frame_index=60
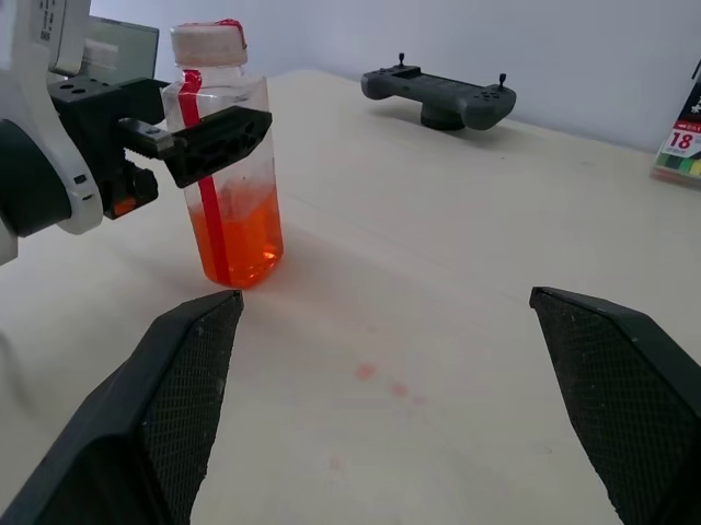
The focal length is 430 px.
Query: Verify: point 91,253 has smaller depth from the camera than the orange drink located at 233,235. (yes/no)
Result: no
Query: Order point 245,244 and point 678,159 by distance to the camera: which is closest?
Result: Looks like point 245,244.
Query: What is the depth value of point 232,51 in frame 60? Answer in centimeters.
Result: Looks like 21.6 centimetres.
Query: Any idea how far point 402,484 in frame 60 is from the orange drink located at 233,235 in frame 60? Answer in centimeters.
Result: Estimated: 17.3 centimetres.
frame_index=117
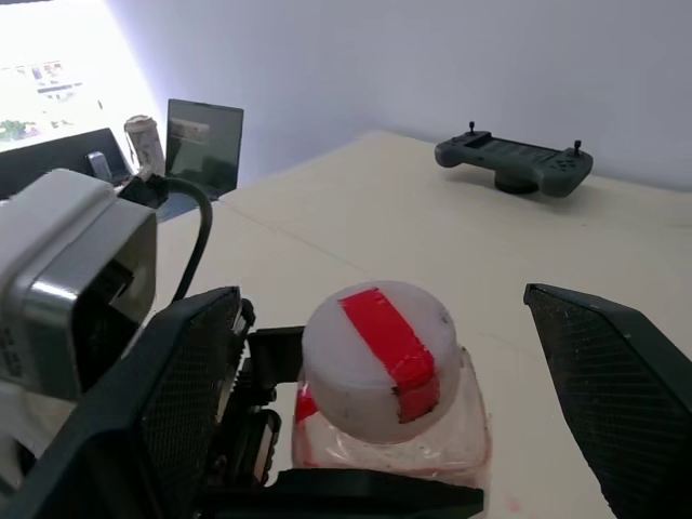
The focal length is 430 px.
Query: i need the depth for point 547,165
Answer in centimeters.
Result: Roughly 52.3 centimetres.
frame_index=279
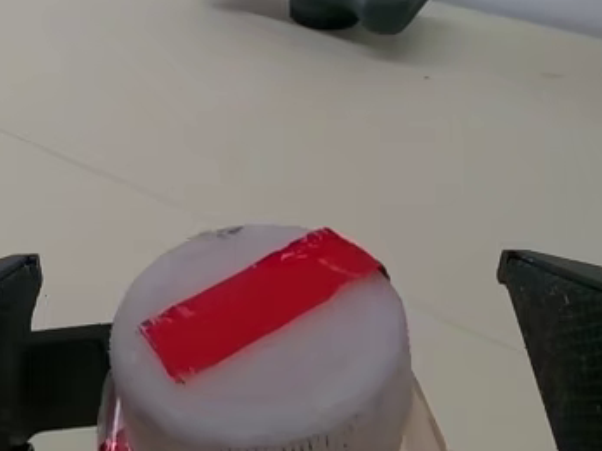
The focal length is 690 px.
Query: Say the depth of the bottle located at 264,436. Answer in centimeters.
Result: It's roughly 7.7 centimetres from the lens.
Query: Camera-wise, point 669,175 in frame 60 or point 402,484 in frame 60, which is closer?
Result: Point 402,484 in frame 60 sits closer.
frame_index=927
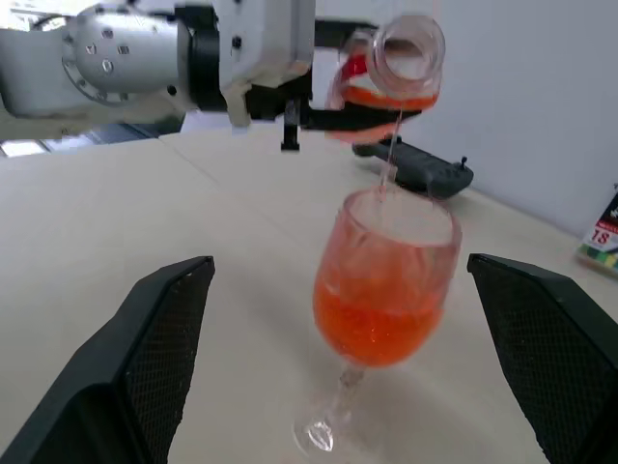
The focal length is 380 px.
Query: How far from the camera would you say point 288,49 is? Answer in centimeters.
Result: Close to 15.3 centimetres.
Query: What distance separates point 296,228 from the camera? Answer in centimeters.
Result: Roughly 48.3 centimetres.
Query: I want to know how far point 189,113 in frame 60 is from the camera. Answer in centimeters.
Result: 21.7 centimetres.
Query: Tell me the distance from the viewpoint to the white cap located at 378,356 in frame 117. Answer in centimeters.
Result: Maybe 8.7 centimetres.
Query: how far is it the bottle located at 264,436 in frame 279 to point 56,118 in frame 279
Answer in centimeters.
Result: They're about 43.1 centimetres apart.
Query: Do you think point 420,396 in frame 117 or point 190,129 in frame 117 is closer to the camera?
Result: Pretty sure it's point 420,396 in frame 117.
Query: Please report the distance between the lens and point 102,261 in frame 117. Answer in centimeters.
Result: It's roughly 9.9 centimetres from the lens.
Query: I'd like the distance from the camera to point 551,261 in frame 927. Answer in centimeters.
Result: 50.0 centimetres from the camera.
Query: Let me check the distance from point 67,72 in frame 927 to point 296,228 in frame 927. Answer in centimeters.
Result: I get 31.6 centimetres.
